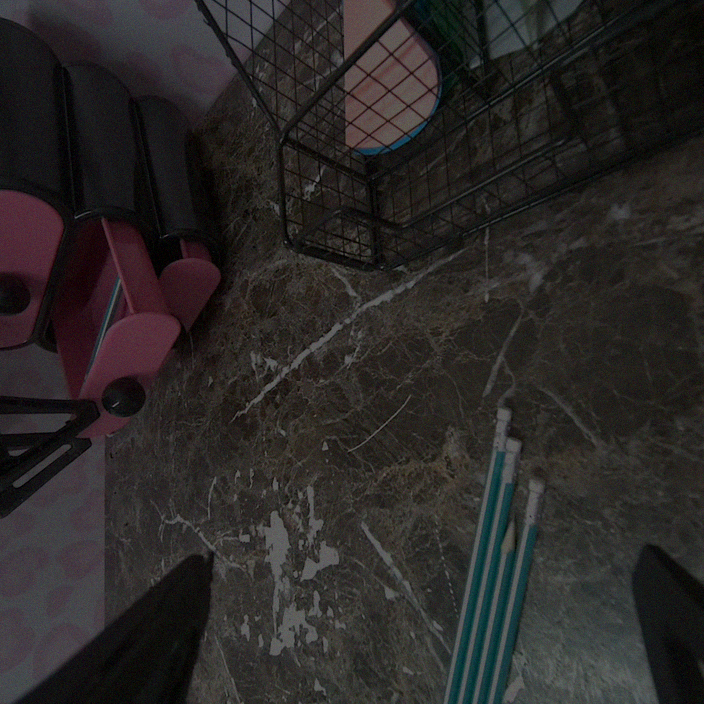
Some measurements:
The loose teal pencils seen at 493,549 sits 7.7 inches from the camera.
